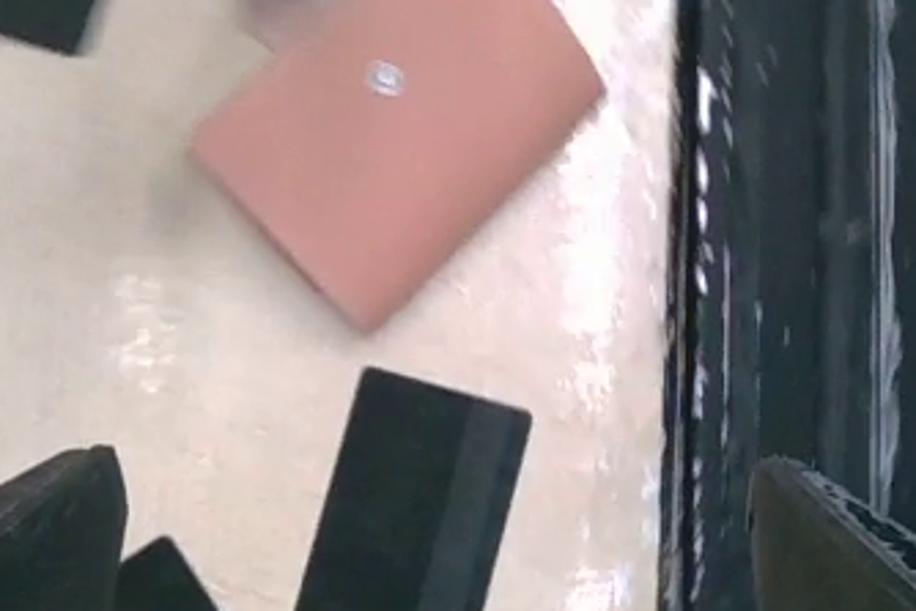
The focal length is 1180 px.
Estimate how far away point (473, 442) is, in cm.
35.3
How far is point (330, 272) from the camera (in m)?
0.322
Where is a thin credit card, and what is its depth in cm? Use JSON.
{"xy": [431, 447], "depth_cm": 35.0}
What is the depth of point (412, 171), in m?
0.327
